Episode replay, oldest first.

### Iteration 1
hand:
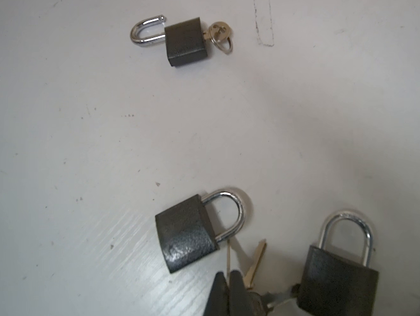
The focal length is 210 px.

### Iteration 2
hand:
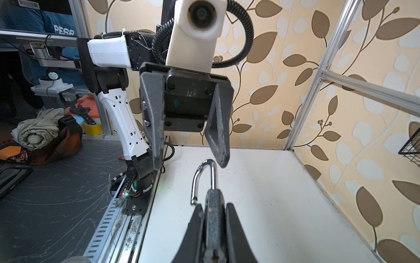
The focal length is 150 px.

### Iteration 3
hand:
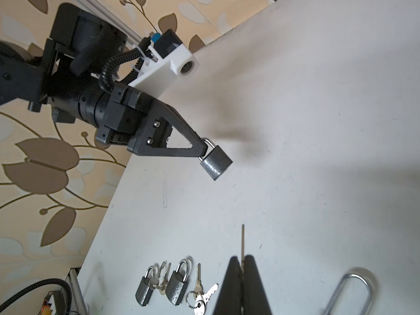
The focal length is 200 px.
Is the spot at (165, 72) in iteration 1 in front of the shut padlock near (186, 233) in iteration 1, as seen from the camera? no
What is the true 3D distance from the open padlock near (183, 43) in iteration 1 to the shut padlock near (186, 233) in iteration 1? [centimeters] 12.2
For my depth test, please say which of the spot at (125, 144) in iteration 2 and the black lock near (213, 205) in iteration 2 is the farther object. spot at (125, 144) in iteration 2
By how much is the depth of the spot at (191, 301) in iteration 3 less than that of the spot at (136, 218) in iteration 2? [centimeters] 17.5
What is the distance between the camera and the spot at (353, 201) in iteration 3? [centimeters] 16.3
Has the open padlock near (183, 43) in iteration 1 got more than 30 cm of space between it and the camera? no
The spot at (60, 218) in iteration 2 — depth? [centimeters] 41.9
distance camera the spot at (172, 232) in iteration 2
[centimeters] 43.4
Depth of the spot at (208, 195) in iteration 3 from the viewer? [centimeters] 32.8
